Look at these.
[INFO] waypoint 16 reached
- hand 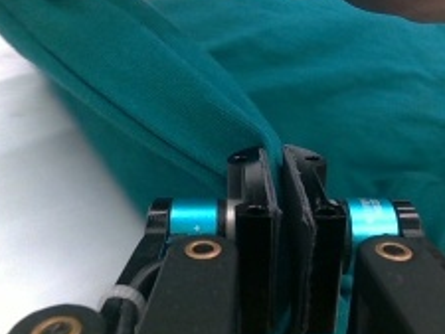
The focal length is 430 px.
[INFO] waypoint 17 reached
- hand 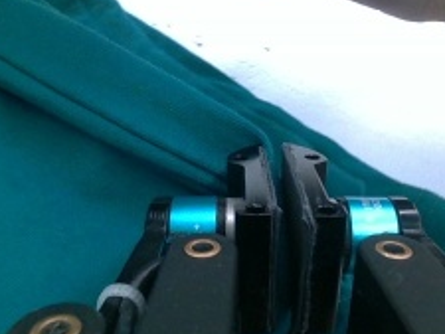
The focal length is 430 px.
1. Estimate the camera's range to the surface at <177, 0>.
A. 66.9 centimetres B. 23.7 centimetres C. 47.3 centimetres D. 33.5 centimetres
B
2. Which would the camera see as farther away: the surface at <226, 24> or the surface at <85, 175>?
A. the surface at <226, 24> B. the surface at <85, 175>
A
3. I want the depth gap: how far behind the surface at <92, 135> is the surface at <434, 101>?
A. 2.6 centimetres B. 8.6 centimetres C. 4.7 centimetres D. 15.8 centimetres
C
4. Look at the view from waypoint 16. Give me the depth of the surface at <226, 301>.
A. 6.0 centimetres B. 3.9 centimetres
A
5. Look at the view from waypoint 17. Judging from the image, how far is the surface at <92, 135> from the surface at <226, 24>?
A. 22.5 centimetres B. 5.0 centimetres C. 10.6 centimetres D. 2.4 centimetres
C
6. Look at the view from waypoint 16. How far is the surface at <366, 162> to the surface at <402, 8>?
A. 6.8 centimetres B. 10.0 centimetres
A
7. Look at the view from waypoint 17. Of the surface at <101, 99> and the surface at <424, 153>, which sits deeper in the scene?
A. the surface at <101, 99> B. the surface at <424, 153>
B
